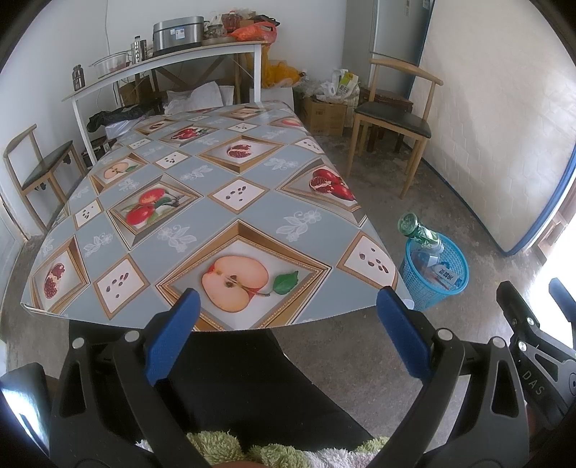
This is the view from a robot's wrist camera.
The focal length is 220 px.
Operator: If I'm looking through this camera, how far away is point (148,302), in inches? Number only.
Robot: 7.3
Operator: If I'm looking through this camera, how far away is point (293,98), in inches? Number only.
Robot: 68.6
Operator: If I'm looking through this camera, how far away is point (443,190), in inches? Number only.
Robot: 48.7
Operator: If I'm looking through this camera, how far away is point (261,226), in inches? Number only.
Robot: 10.7
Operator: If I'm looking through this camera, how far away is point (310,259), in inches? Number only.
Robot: 9.2
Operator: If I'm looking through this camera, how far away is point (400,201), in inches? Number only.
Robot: 43.7
